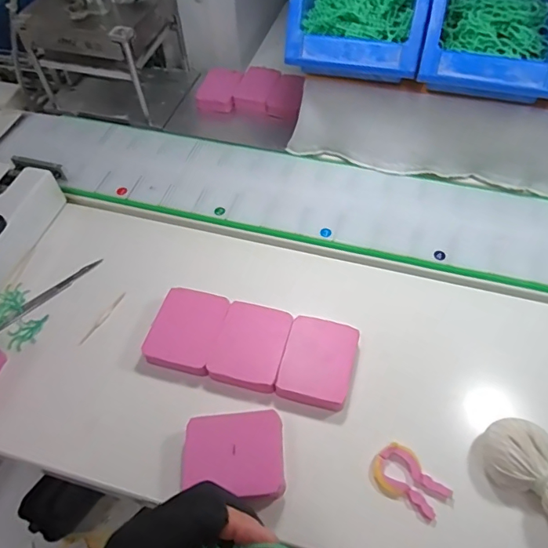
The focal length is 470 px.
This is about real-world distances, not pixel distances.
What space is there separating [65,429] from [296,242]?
26.3 centimetres

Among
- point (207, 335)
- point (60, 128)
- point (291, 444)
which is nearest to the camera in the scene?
point (291, 444)

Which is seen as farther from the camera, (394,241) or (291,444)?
(394,241)

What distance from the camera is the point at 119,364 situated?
409 millimetres

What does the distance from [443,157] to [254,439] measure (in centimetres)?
35.5

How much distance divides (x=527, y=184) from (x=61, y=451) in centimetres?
51.8

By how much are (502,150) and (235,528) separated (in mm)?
434

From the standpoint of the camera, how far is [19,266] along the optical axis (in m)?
0.48

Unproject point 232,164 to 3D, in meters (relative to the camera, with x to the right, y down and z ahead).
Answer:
(-0.048, -0.127, 0.539)

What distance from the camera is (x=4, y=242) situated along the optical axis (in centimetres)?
44.8

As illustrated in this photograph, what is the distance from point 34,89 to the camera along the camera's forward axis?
2.325ft

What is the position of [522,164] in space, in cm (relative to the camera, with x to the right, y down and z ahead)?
(26.1, -11.5, 48.2)

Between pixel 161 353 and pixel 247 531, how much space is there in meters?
0.18

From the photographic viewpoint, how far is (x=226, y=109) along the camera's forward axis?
0.60m

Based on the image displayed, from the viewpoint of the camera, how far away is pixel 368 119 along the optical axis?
50.1cm

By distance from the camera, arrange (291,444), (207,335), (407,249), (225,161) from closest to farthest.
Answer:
(291,444), (207,335), (407,249), (225,161)

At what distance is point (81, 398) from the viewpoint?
0.40 metres

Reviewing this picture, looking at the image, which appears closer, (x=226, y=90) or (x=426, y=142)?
(x=426, y=142)

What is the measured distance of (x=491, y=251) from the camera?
1.466 feet

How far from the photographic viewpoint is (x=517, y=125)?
45.0cm

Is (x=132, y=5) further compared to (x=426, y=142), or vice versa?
(x=132, y=5)

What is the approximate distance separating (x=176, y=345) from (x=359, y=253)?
7.73 inches

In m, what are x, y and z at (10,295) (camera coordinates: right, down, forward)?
(-0.251, 0.020, 0.452)
